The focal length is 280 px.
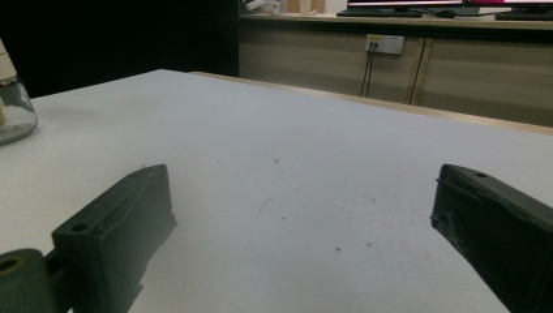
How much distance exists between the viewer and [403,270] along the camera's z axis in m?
0.17

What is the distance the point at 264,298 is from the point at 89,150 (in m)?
0.27

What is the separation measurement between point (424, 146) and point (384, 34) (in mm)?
1203

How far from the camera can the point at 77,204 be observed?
9.15 inches

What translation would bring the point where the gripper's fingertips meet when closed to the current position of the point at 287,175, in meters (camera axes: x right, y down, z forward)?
(0.002, 0.011, 0.153)

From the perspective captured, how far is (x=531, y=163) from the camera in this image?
0.931 feet

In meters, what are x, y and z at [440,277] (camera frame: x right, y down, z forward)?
(0.097, 0.072, 0.167)

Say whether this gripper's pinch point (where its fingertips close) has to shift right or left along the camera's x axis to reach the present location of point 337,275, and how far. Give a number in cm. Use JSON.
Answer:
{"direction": "right", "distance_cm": 2.8}

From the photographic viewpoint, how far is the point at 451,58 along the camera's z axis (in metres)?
1.25

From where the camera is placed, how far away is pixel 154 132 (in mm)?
357

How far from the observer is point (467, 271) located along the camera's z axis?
0.557ft

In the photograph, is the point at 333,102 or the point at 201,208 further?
the point at 333,102

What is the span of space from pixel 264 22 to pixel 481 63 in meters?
1.08

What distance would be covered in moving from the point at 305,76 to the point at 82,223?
1633mm

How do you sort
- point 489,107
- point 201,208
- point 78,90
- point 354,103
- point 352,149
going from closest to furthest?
point 201,208, point 352,149, point 354,103, point 78,90, point 489,107

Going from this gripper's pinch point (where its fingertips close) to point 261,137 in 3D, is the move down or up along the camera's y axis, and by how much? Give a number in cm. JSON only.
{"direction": "up", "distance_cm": 2.9}

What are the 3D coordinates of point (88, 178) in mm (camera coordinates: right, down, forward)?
(-178, 21, 266)

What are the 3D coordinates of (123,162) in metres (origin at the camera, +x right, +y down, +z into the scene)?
(-0.157, 0.006, 0.291)

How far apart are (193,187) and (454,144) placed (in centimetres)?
28.9

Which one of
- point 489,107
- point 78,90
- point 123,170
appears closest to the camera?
point 123,170

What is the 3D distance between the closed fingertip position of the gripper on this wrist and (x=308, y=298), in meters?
0.09

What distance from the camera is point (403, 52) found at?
4.358ft

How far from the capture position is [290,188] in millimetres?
248

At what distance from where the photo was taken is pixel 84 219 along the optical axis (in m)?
0.06

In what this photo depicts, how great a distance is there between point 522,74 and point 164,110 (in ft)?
4.59

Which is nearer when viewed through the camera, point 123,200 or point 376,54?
point 123,200

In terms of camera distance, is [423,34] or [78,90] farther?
[423,34]
